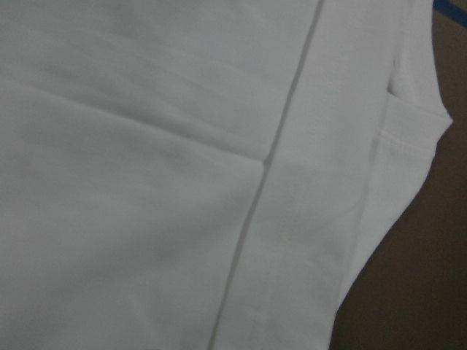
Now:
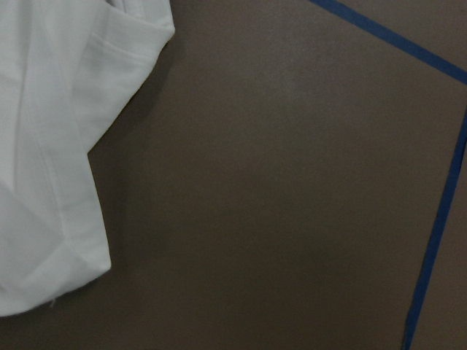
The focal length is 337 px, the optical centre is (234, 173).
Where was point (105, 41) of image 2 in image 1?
[388, 134]
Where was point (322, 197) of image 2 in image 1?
out of view
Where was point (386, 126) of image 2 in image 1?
out of view
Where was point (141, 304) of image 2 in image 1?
out of view
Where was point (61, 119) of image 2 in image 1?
[354, 219]
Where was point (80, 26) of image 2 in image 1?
[368, 119]
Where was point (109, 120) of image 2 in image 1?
[394, 219]
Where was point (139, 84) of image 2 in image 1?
[421, 179]
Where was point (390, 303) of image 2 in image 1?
out of view
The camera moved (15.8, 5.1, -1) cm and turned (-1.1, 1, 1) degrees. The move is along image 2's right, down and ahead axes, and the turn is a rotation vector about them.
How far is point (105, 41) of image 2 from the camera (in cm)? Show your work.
Same point in image 1: (388, 134)
Lens distortion: small
With the camera's turn undone = (388, 134) rotated by (1.1, -1, -1) degrees = (381, 125)
Shift in x = 381 - 105 = 276 px
Pixels from centre = 381 - 234 = 147 px
Depth = (focal length · move right - pixels from centre · move ahead) / shift = (337 · 15.8 - 147 · (-1)) / 276 = (5324.6 - (-147)) / 276 = 5471.6 / 276 = 19.8 cm
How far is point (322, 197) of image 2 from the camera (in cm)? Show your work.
Same point in image 1: out of view, so can't triangulate
Depth by eye ≈ 23.1 cm
